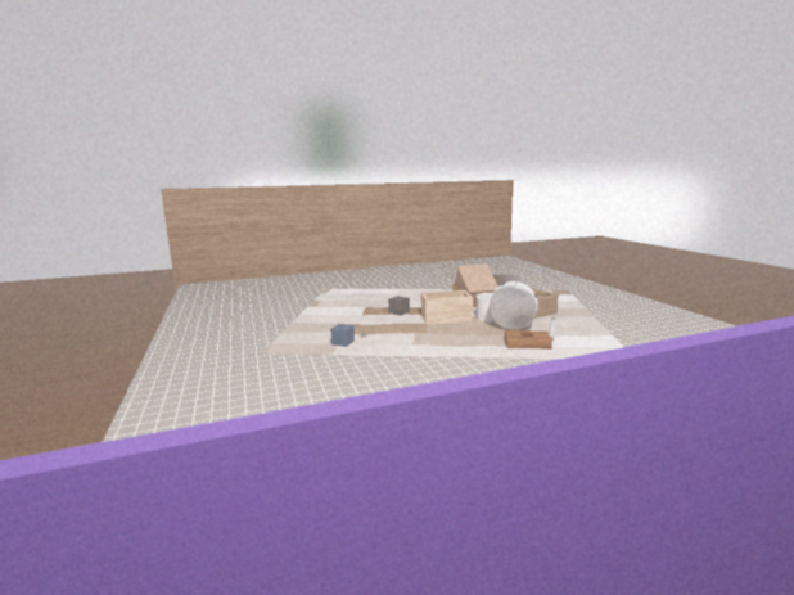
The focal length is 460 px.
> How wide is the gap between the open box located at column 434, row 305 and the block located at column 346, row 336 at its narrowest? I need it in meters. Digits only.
0.152
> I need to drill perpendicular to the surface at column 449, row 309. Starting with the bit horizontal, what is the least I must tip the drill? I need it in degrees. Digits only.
0
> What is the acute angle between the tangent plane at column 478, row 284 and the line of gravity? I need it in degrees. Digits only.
62
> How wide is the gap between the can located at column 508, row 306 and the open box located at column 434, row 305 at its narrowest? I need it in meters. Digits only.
0.036
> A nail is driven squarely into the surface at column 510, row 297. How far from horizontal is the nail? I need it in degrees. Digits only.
0
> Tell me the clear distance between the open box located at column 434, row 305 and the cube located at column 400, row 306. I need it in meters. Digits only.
0.032
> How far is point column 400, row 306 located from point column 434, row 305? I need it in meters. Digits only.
0.085
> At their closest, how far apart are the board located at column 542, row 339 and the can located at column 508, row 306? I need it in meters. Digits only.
0.032
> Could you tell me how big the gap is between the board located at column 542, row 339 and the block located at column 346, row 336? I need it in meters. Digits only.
0.258
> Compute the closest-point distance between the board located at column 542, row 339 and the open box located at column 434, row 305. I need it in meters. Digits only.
0.106
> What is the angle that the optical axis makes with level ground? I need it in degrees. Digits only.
16
